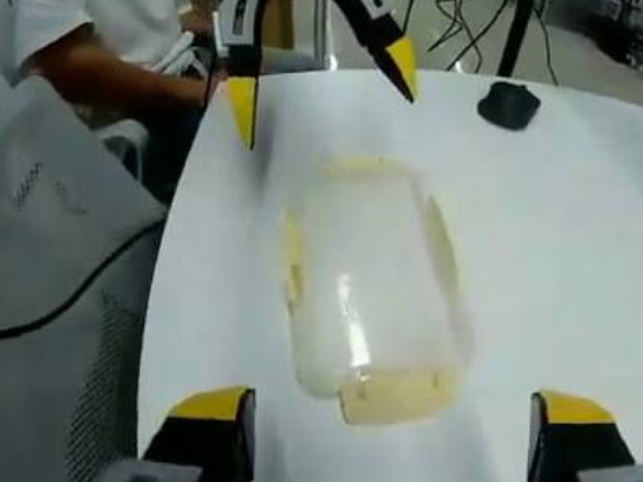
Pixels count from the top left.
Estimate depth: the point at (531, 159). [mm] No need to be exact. 298
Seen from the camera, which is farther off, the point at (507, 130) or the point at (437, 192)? point at (507, 130)
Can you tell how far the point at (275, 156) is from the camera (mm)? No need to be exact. 306
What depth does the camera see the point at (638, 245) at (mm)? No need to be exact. 226
